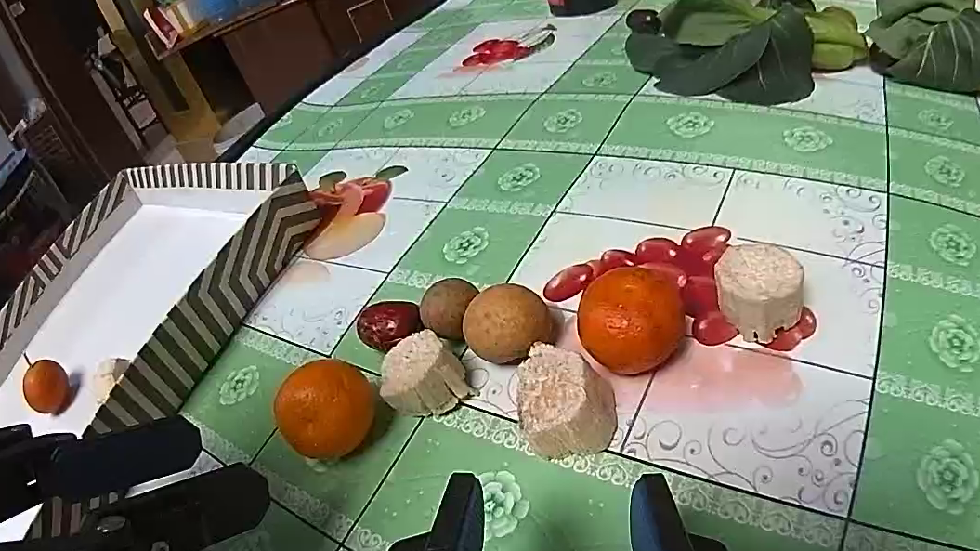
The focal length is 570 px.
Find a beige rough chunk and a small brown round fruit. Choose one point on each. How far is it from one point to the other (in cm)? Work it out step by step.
Beige rough chunk: pixel (421, 369), depth ≈ 18.0 cm
Small brown round fruit: pixel (508, 319), depth ≈ 18.1 cm
Gap in the image plane ≈ 3.2 cm
Depth gap = 18.1 − 18.0 = 0.1 cm
Total distance = √(gap in the image plane² + depth gap²) = √(3.2² + 0.1²) = 3.2 cm
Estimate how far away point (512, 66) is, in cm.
36.5
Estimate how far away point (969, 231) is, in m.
0.182
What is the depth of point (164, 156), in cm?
299.1
